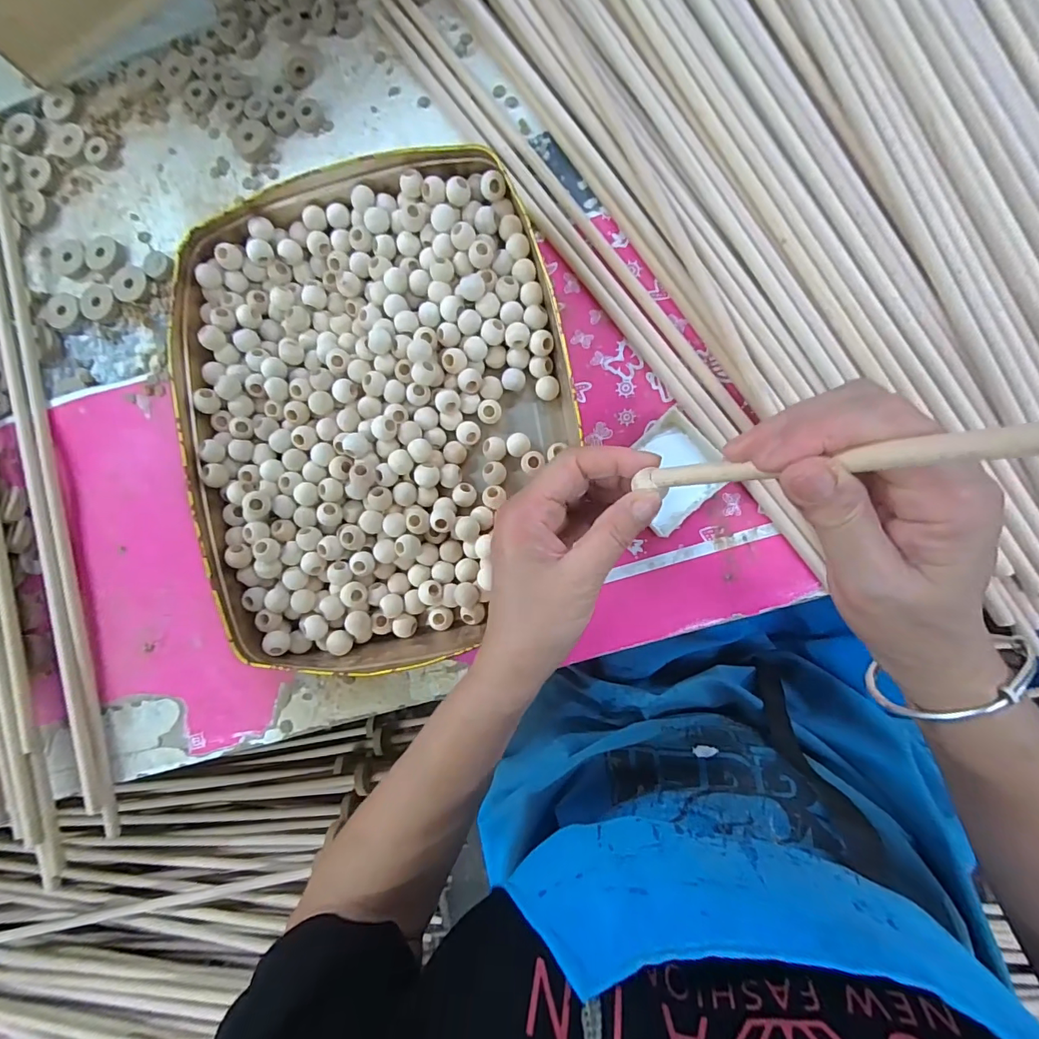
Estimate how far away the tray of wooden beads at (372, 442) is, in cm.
37.1
